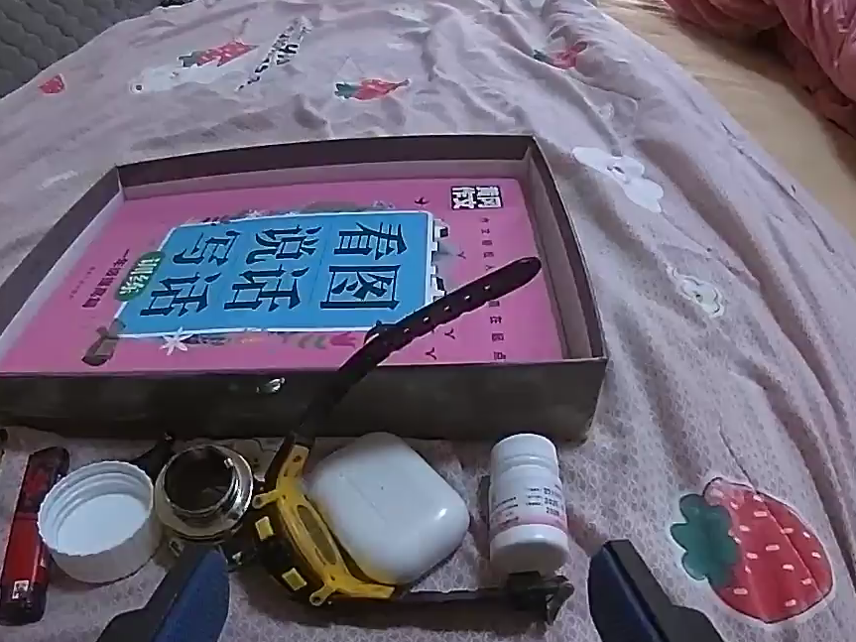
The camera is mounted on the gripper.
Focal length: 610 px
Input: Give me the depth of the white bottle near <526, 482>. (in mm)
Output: 207 mm
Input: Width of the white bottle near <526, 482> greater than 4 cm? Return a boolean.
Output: false
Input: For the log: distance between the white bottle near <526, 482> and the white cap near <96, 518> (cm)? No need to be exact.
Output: 17 cm
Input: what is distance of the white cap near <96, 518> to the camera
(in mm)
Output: 215 mm
